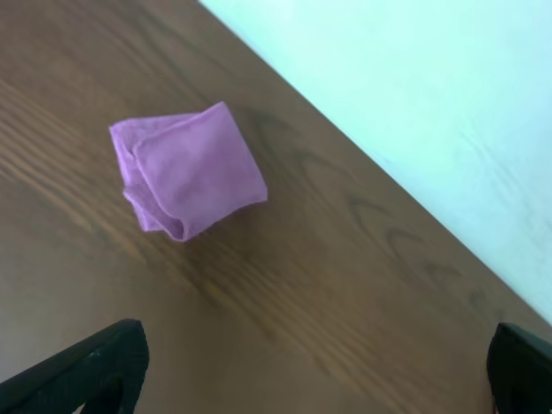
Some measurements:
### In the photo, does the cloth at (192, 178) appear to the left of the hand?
yes

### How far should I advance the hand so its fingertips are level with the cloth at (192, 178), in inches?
12.5 in

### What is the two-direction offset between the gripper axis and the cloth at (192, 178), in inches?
left: 5.4 in, then down: 3.2 in

